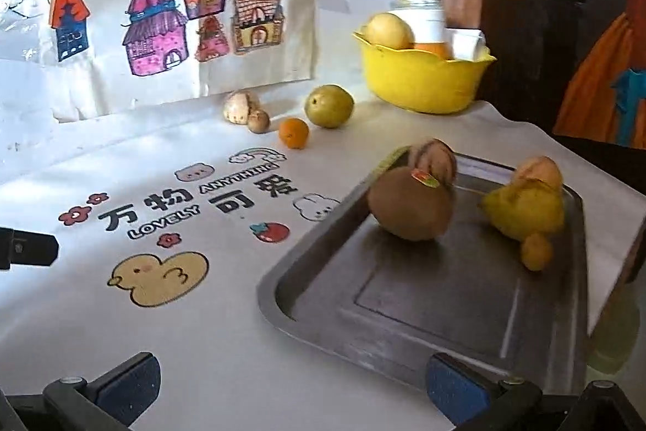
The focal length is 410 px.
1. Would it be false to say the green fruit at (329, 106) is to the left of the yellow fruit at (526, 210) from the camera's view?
no
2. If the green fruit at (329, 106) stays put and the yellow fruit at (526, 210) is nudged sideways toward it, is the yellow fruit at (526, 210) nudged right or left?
left
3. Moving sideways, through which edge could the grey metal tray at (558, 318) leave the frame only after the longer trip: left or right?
left
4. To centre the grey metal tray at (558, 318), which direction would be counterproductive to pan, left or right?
left
